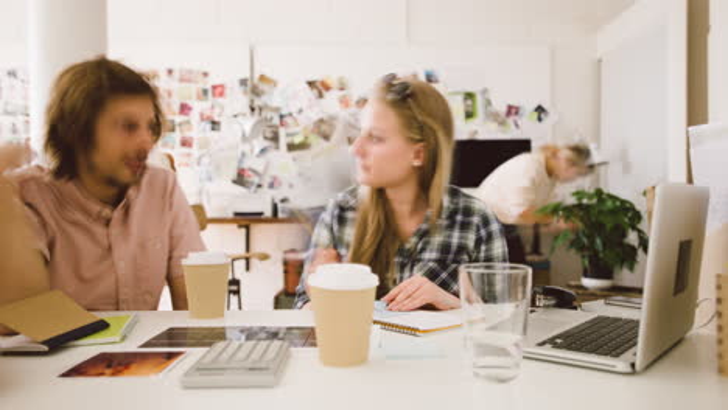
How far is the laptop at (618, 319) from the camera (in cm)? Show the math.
Opposite edges: (533, 359), (706, 187)
Actual size ≈ 32.6 cm
Size in pixels = √((706 - 533)² + (359 - 187)²) = 244 px
Focal length ≈ 520 px
Depth = focal length · actual size / size in pixels = 520 · 32.6 / 244 = 69.5 cm
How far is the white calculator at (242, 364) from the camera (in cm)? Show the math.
Opposite edges: (188, 368), (285, 366)
Actual size ≈ 11.3 cm
Size in pixels = √((285 - 188)² + (368 - 366)²) = 97 px
Depth = focal length · actual size / size in pixels = 520 · 11.3 / 97 = 60.6 cm
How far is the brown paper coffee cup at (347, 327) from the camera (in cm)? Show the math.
Opposite edges: (342, 290), (342, 367)
Actual size ≈ 9.8 cm
Size in pixels = 367 - 290 = 77 px
Depth = focal length · actual size / size in pixels = 520 · 9.8 / 77 = 66.2 cm
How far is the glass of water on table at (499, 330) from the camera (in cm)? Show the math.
Opposite edges: (494, 263), (494, 381)
Actual size ≈ 14.4 cm
Size in pixels = 381 - 263 = 118 px
Depth = focal length · actual size / size in pixels = 520 · 14.4 / 118 = 63.5 cm
